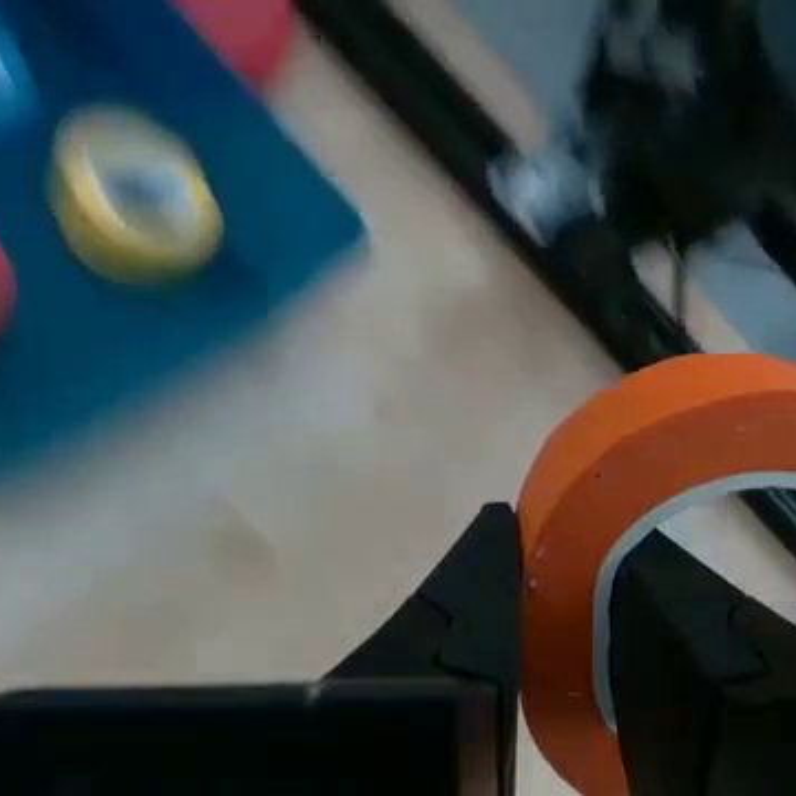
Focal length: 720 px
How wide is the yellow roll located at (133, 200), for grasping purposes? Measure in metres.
I'd say 0.064 m.
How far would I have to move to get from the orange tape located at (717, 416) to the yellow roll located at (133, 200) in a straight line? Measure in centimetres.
29.6 cm or so.
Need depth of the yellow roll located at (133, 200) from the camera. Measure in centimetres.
I'd say 30.3 cm.
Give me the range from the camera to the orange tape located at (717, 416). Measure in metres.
The orange tape located at (717, 416) sits about 0.082 m away.
